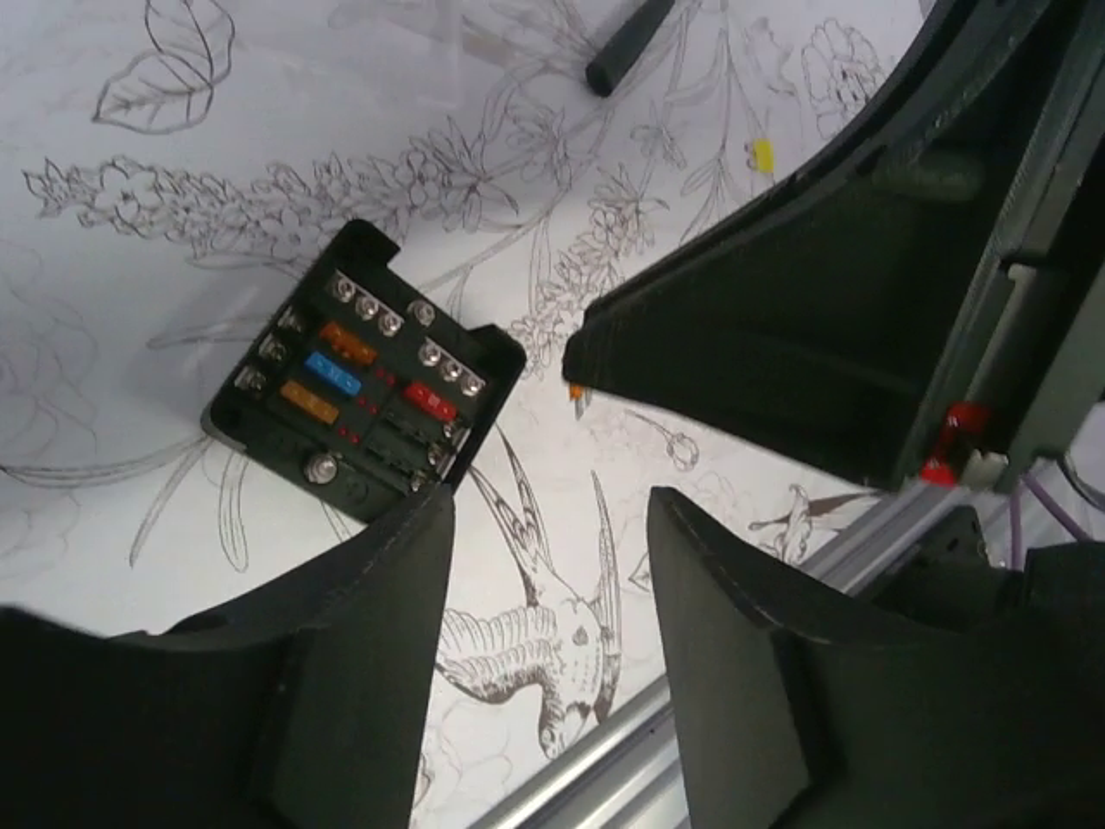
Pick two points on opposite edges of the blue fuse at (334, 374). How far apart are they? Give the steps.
Actual size ~ 1.9 cm
Opposite edges: (310, 358), (358, 391)
Apparent size = sqrt((358 - 310)**2 + (391 - 358)**2) = 58 px
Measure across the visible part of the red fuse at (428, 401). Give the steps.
Actual size ~ 2.0 cm
Opposite edges: (407, 386), (452, 418)
Apparent size = sqrt((452 - 407)**2 + (418 - 386)**2) = 55 px
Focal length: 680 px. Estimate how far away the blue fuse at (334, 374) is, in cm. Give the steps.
Distance = focal length * actual size / apparent size = 680 * 1.9 / 58 = 22.3 cm
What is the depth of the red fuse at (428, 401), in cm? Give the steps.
Distance = focal length * actual size / apparent size = 680 * 2.0 / 55 = 24.7 cm
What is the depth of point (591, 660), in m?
0.316
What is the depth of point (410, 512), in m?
0.124
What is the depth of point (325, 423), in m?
0.230
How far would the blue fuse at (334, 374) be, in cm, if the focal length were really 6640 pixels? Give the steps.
Distance = focal length * actual size / apparent size = 6640 * 1.9 / 58 = 217.5 cm
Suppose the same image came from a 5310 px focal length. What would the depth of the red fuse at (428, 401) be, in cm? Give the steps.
Distance = focal length * actual size / apparent size = 5310 * 2.0 / 55 = 193.1 cm
